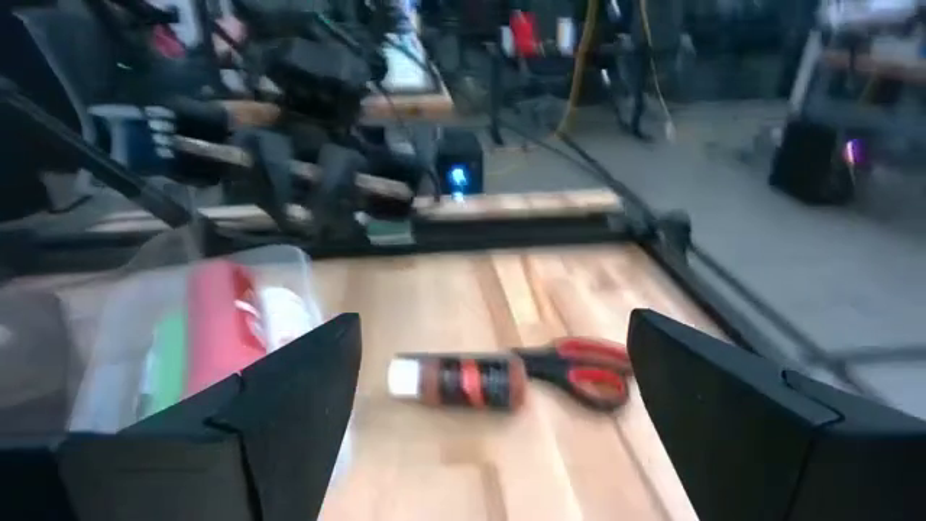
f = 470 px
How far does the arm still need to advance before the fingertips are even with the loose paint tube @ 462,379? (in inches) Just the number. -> 7.6
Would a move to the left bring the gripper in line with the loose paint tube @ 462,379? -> Yes.
